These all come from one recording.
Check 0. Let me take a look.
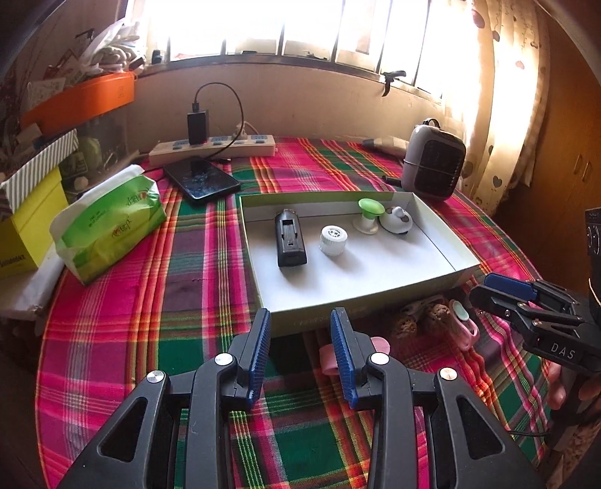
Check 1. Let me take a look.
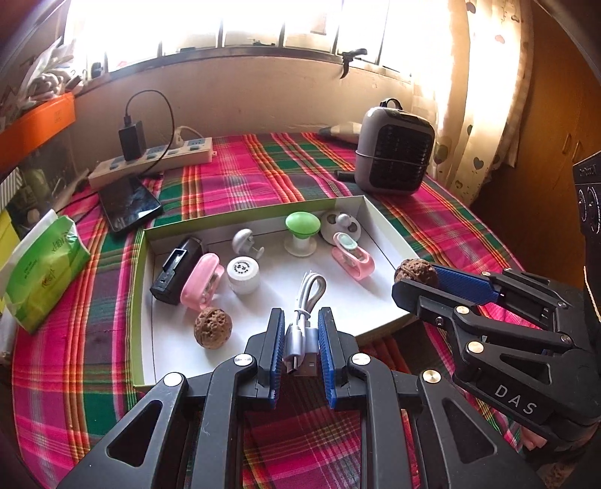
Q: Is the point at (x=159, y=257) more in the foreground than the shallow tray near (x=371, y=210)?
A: yep
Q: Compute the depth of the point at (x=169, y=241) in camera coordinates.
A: approx. 0.202 m
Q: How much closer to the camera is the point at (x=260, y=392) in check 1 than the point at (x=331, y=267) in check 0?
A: 0.155 m
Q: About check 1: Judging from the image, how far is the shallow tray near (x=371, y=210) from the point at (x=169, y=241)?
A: approx. 0.215 m
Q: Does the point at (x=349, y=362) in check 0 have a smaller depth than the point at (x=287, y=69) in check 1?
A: yep
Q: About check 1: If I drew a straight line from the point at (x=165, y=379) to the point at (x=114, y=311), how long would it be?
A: approx. 0.157 m
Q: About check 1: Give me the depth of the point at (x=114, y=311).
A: approx. 0.158 m
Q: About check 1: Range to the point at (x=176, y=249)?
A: approx. 0.186 m
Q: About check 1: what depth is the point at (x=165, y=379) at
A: approx. 0.063 m
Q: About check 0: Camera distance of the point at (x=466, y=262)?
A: approx. 0.222 m
